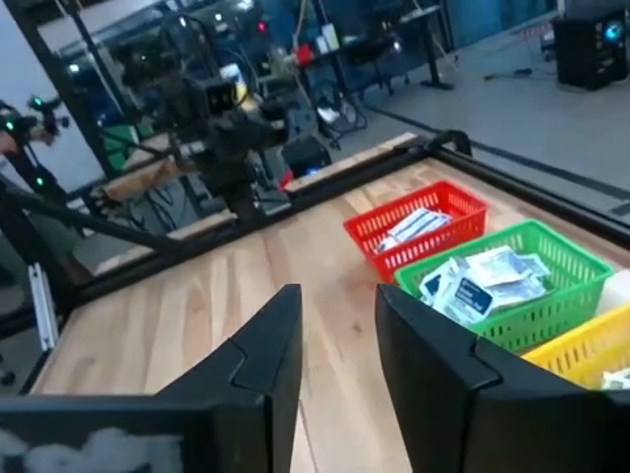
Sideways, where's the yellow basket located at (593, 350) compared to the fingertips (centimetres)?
right: 19.1
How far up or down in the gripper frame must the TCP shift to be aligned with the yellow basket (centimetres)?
down: 12.4
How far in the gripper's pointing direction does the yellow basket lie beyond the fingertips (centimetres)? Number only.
15.6
